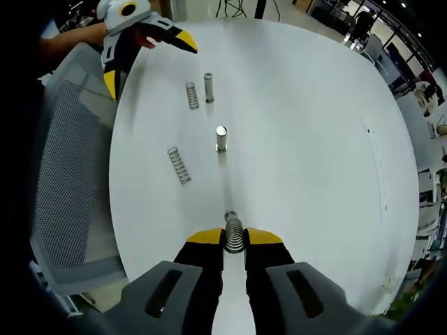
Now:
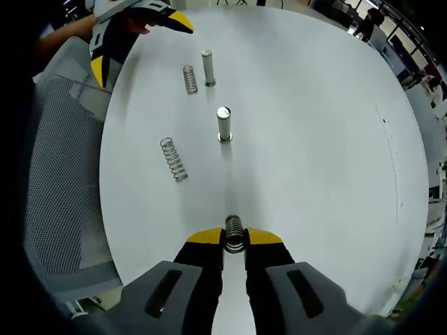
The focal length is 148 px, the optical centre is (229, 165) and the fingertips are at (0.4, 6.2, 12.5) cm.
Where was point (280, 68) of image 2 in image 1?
[272, 84]
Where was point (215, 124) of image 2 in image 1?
[214, 138]
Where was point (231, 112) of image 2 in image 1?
[227, 130]
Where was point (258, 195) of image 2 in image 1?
[249, 197]
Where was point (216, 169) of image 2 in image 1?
[214, 175]
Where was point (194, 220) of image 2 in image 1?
[195, 219]
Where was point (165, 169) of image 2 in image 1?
[171, 173]
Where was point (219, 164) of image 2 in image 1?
[217, 170]
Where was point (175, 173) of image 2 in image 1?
[180, 177]
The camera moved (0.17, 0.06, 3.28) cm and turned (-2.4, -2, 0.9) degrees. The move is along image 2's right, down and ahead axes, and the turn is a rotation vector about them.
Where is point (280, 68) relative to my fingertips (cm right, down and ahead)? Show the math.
Same point in image 1: (272, 84)
Lens distortion: too large to triangulate
Depth ≈ 19.8 cm
Right of the camera ≈ 8.6 cm
Down from the camera ≈ -16.1 cm
From the fingertips = (right, down, depth) - fingertips = (8.6, -16.1, 19.8) - (0.4, 6.2, 12.5) = (8.2, -22.3, 7.3) cm
Between the fingers? no
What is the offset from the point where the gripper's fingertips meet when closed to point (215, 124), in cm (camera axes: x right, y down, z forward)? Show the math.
Same point in image 1: (214, 138)
Lens distortion: small
With the camera's turn undone = (214, 138) rotated by (2.4, 2, -0.9) degrees = (219, 132)
Disparity in y = 132 - 124 = 8 px, too small to triangulate
Depth ≈ 17.4 cm
Right of the camera = (x - centre x) · depth / focal length = (215 - 229) · 17.4 / 148 = -1.6 cm
Down from the camera = (y - centre y) · depth / focal length = (124 - 165) · 17.4 / 148 = -4.8 cm
From the fingertips = (right, down, depth) - fingertips = (-1.6, -4.8, 17.4) - (0.4, 6.2, 12.5) = (-2.0, -11.0, 4.9) cm
Between the fingers? no
